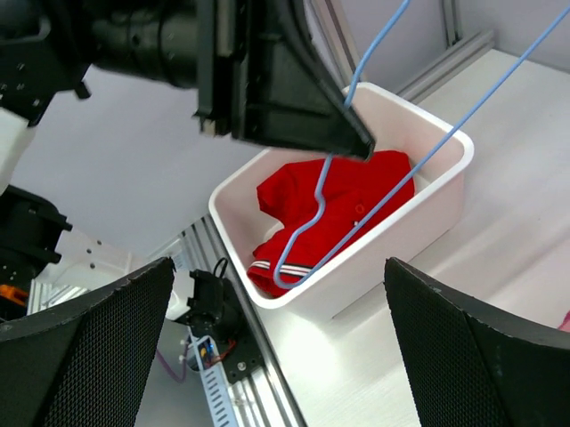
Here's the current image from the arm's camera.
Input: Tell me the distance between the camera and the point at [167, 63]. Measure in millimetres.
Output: 215 mm
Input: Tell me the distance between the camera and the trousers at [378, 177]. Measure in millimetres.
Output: 546 mm
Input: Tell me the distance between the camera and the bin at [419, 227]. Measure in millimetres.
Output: 475 mm
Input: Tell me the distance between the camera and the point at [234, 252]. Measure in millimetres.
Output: 508 mm
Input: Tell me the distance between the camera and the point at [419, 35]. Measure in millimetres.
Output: 788 mm
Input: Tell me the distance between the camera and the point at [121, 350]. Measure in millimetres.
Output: 102 mm
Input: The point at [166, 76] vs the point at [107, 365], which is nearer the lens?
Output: The point at [107, 365]
